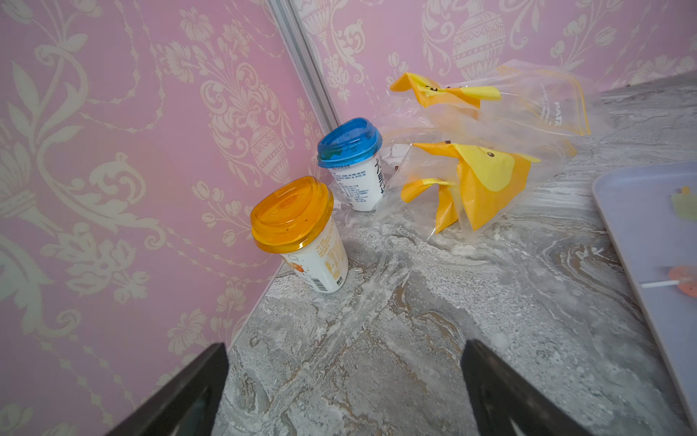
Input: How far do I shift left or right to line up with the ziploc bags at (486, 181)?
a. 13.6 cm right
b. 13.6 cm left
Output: a
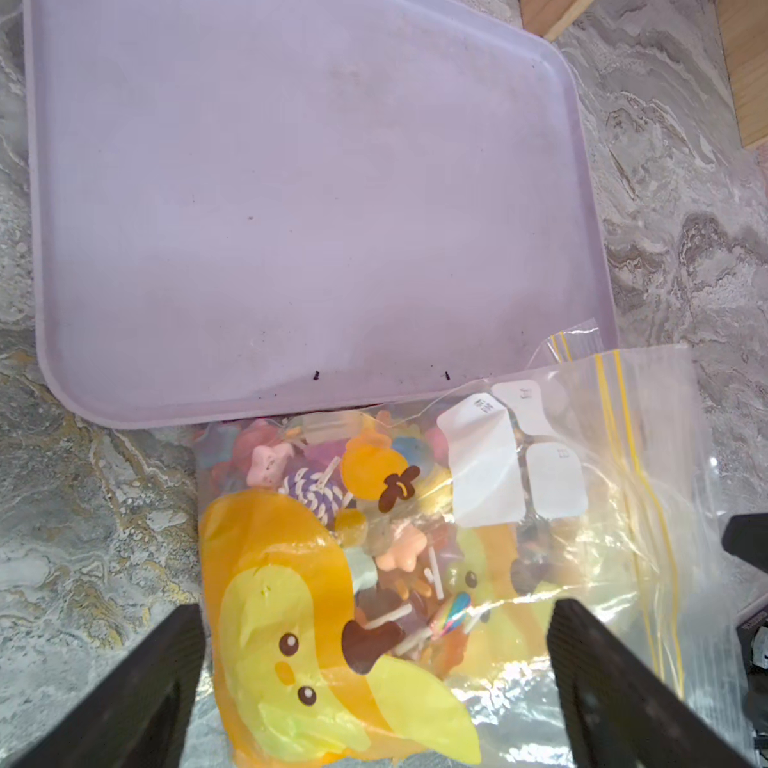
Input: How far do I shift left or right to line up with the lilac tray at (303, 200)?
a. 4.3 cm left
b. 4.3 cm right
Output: a
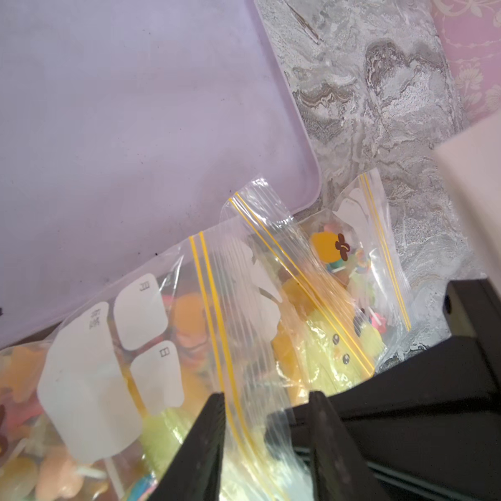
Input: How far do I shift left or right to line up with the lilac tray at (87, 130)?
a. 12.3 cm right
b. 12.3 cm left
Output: b
